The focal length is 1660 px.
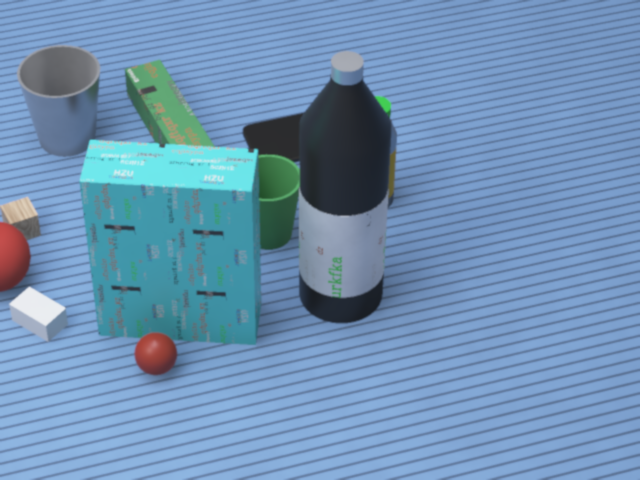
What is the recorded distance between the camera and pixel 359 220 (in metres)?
1.61

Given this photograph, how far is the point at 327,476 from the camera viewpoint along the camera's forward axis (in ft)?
5.18

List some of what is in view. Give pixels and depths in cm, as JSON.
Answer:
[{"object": "box", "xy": [173, 240], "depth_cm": 159.3}]

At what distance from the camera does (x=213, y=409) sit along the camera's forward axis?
5.363ft

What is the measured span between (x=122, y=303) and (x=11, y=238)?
0.470 ft

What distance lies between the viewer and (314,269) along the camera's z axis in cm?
167.4

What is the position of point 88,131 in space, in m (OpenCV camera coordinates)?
(-0.261, -0.123, 1.878)

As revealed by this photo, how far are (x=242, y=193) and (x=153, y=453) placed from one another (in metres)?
0.27

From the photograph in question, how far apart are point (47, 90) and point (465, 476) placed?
679 mm

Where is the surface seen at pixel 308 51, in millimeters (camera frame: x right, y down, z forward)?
(-14, -230, 2030)

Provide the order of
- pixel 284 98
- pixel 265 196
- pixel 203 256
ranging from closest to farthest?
pixel 203 256
pixel 265 196
pixel 284 98

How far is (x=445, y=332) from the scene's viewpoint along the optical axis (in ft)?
5.61

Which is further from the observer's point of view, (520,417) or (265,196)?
(265,196)

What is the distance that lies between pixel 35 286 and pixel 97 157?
237 millimetres

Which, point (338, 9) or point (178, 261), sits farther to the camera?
point (338, 9)

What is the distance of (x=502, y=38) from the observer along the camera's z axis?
2052 mm

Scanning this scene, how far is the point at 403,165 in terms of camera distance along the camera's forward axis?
1887mm

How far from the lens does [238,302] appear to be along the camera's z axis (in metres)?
1.65
